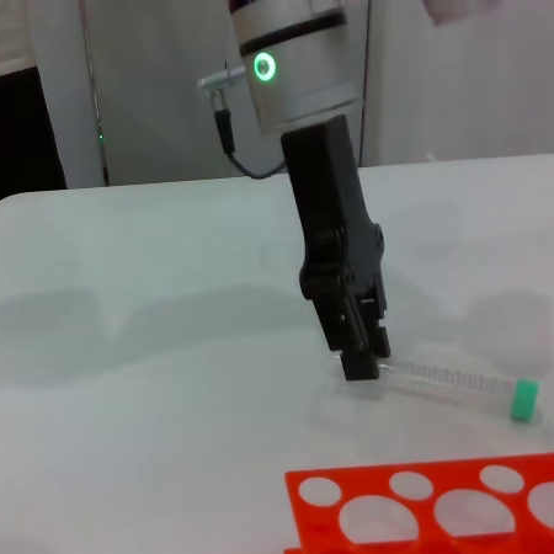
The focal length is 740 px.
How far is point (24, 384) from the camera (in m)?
0.479
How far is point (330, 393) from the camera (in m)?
0.463
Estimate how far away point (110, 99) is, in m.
1.831
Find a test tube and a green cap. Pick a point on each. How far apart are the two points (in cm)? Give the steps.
Test tube: pixel (458, 387), depth: about 46.6 cm
Green cap: pixel (523, 403), depth: about 44.2 cm
Offset across the image: about 3.0 cm
Depth offset = 46.6 - 44.2 = 2.4 cm
Straight-line distance = sqrt(offset across the image^2 + depth offset^2) = sqrt(3.0^2 + 2.4^2) = 3.8 cm
